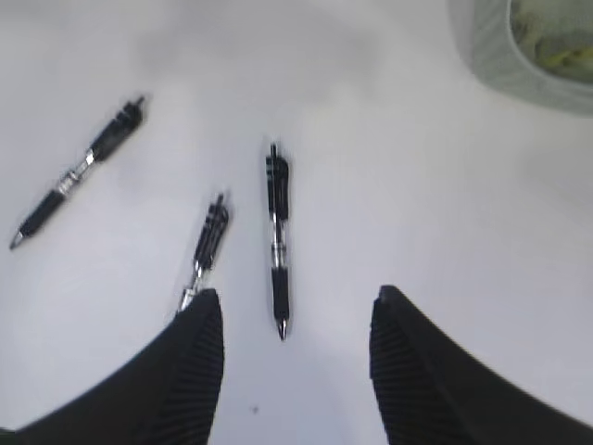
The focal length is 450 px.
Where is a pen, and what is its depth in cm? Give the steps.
Pixel: (124, 124)
Edge pixels: (14, 248), (141, 104)
Span in pixels = √((141 - 14)² + (248 - 104)²) = 192 px
Real span ≈ 14.0 cm
Distance from the camera = focal length · real span / span in pixels = 450 · 14.0 / 192 = 32.8 cm
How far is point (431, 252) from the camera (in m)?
0.34
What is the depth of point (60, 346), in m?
0.34
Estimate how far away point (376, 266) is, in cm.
33.6
